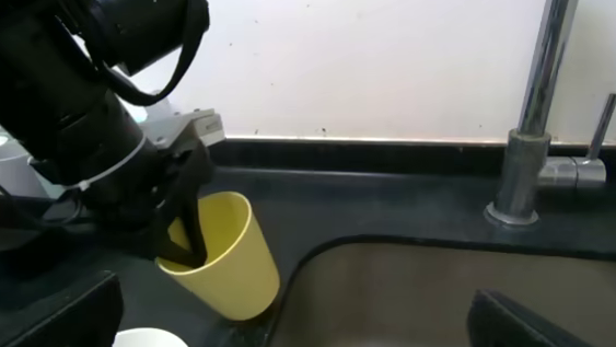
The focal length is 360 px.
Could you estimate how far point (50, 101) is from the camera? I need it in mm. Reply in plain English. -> From where the picture was taken, point (50, 101) is about 171mm away.
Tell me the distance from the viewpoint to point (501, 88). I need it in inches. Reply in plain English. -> The depth of point (501, 88) is 17.1in.
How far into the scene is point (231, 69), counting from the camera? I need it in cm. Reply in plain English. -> The camera sees point (231, 69) at a depth of 48.5cm.
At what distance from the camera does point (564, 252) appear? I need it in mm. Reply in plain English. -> Measured from the camera, point (564, 252) is 348mm away.
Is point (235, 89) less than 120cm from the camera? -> Yes.
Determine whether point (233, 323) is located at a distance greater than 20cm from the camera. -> Yes.
